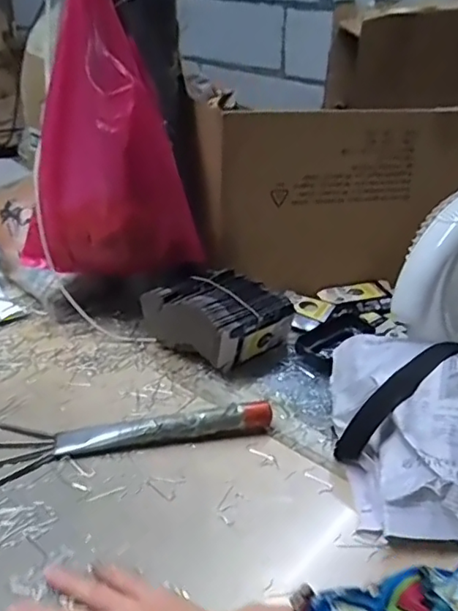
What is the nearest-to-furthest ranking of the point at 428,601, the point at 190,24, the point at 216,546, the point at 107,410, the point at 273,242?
the point at 428,601 → the point at 216,546 → the point at 107,410 → the point at 273,242 → the point at 190,24

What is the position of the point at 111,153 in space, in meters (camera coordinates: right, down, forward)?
(-0.125, -0.161, 0.638)

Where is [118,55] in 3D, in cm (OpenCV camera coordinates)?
(-11.3, -25.5, 62.5)

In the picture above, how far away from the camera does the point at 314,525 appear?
18.39 inches

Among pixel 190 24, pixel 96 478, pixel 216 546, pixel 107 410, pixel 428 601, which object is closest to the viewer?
pixel 428 601

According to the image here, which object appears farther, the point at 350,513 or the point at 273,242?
the point at 273,242

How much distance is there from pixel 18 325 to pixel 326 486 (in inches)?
18.04

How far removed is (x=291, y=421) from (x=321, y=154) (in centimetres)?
36.9

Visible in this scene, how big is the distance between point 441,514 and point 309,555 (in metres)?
0.111

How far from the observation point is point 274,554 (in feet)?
1.450

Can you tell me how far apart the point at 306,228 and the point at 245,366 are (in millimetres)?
220

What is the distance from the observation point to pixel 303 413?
23.19 inches

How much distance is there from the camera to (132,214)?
668mm

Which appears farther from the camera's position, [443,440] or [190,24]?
[190,24]

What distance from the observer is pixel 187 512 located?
1.573 ft

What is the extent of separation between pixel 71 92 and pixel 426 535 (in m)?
0.553

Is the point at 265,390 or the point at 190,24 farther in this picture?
the point at 190,24

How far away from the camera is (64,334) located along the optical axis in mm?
737

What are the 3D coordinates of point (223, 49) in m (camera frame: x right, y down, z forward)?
(-0.017, -0.964, 2.281)

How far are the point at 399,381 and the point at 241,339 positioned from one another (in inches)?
7.17

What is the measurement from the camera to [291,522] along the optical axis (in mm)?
470

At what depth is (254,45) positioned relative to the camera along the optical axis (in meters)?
2.179

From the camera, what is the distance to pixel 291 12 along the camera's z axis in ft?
6.612
